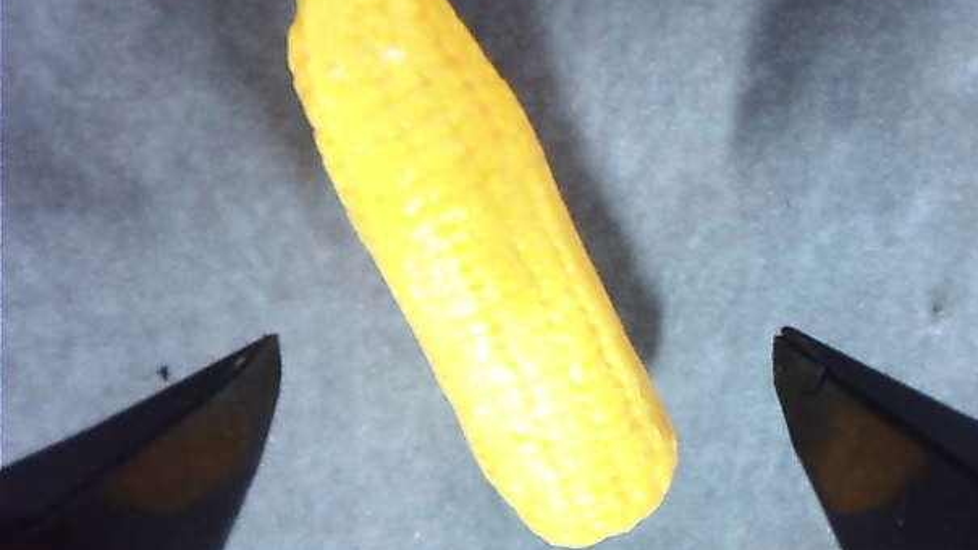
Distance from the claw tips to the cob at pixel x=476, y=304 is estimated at 1.3 centimeters.
